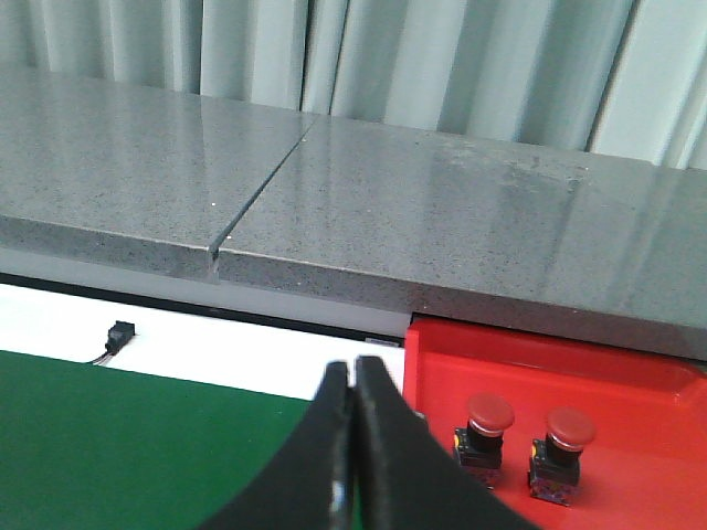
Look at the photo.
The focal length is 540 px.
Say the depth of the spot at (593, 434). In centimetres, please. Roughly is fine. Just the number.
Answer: 43
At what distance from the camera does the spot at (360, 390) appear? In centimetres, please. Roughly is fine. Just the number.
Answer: 10
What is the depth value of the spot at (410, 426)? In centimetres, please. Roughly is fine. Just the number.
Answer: 8
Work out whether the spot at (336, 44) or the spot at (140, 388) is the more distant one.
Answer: spot at (336, 44)
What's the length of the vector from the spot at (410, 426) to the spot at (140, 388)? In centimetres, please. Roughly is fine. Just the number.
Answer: 39
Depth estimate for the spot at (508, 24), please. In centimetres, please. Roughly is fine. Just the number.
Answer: 108
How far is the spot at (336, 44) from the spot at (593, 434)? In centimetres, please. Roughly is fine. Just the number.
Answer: 89
